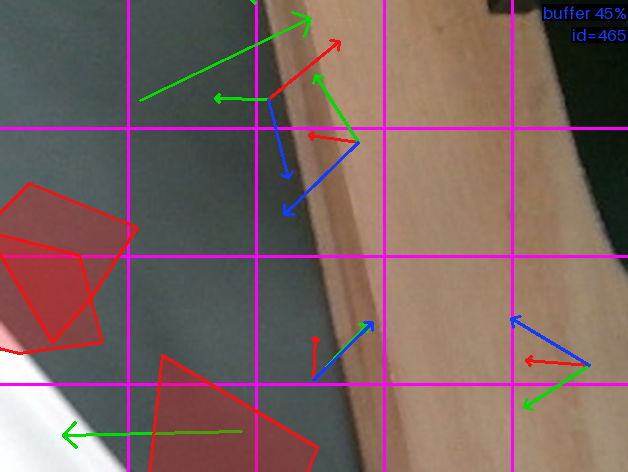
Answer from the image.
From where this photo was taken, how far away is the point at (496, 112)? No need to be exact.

20 cm

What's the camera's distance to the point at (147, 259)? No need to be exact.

37 cm

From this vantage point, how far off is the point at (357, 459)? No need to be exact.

40 cm

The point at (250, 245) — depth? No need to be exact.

40 cm

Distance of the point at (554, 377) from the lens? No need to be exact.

19 cm

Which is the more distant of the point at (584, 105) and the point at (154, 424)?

the point at (154, 424)

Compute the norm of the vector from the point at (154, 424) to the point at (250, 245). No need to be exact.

9 cm

